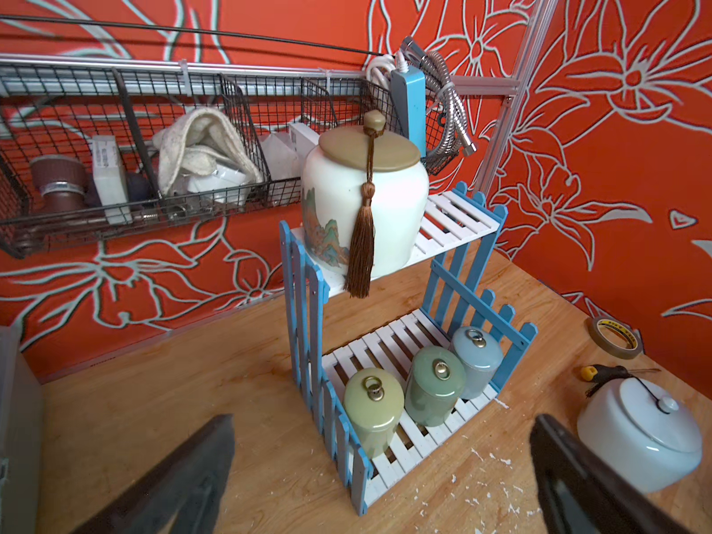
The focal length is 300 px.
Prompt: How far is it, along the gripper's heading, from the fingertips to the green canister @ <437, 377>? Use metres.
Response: The green canister @ <437, 377>: 0.239 m.

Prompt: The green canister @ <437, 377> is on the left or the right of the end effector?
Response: Right!

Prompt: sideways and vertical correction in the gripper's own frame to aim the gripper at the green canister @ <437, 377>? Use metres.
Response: It's 0.082 m to the right and 0.237 m down.

